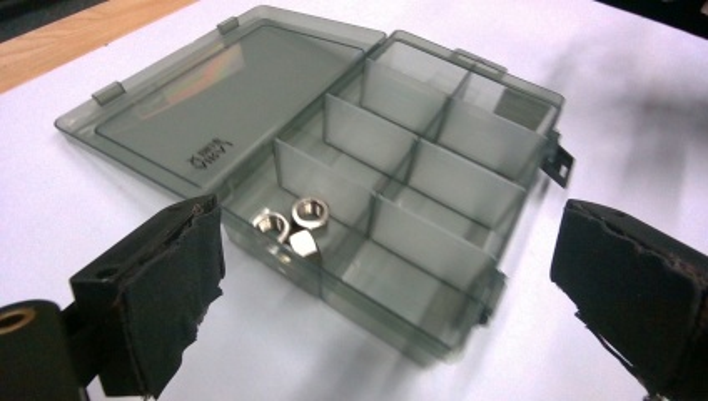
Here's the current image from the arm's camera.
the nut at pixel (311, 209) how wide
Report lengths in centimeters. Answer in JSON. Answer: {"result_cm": 2.0}
